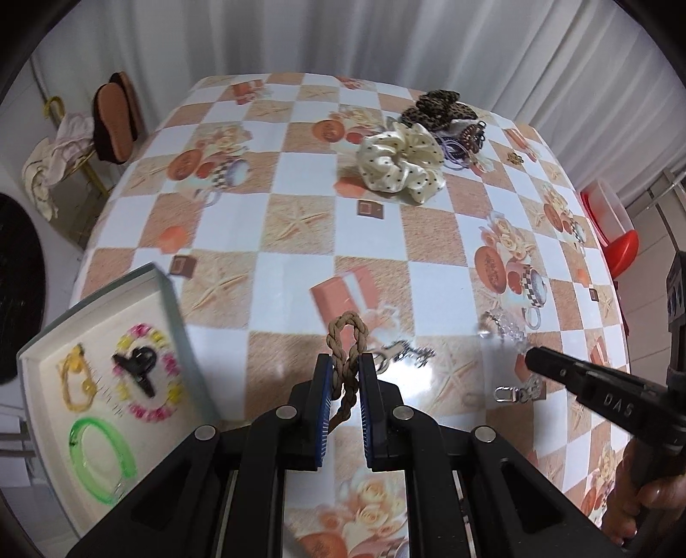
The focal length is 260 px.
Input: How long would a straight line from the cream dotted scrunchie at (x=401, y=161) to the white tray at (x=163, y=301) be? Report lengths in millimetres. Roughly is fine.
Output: 246mm
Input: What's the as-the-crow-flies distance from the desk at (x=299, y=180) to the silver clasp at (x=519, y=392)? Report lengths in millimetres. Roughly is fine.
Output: 299mm
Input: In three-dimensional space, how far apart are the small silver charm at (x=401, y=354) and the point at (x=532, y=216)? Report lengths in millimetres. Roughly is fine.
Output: 282mm
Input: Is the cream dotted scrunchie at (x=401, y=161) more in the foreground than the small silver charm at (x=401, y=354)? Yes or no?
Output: no
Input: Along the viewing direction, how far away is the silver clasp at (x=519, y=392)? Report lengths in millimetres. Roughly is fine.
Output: 198mm
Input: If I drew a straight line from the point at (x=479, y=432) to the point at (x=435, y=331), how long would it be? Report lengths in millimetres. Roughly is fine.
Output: 151mm
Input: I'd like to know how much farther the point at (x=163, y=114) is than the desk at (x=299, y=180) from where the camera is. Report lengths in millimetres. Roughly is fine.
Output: 231mm
